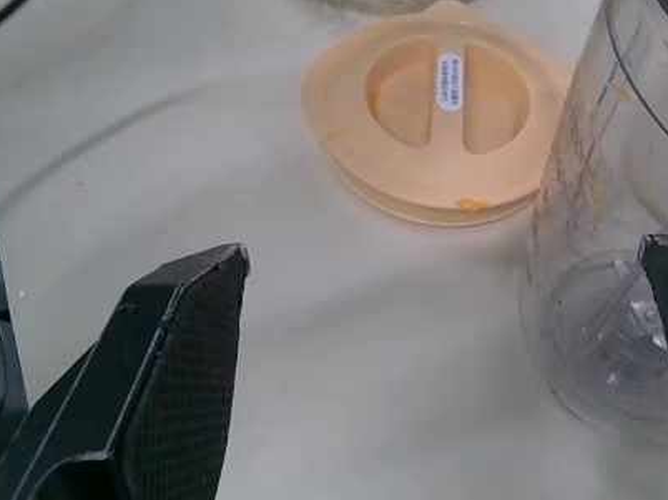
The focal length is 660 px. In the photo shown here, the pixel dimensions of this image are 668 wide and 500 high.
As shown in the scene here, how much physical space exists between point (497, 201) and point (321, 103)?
96 mm

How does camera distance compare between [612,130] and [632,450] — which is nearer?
[612,130]

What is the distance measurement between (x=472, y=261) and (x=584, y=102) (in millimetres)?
143

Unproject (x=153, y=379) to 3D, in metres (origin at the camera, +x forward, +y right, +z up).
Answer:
(0.065, -0.017, -0.013)

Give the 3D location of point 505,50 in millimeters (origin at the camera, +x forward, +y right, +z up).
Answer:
(320, 86, 99)

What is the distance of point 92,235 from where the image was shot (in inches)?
11.73

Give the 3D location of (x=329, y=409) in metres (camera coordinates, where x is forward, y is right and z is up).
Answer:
(0.256, -0.001, -0.061)

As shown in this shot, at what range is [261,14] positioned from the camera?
1.215 ft

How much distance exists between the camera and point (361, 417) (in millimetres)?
255

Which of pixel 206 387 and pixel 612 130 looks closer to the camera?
pixel 206 387

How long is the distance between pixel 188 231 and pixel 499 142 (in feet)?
0.49

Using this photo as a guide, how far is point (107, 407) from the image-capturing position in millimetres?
62

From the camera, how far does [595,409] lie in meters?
0.25

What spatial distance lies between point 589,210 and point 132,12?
292 mm

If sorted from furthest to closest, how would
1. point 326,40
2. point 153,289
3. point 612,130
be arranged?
point 326,40 → point 612,130 → point 153,289

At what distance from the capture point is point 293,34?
36.4cm

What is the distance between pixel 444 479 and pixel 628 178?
0.14m

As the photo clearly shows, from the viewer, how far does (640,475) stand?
9.56 inches

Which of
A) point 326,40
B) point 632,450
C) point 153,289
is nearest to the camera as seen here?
point 153,289

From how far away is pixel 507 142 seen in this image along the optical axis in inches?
12.23

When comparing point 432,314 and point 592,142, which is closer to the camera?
point 592,142

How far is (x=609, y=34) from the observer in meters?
0.13

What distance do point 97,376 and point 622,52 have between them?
0.11 m
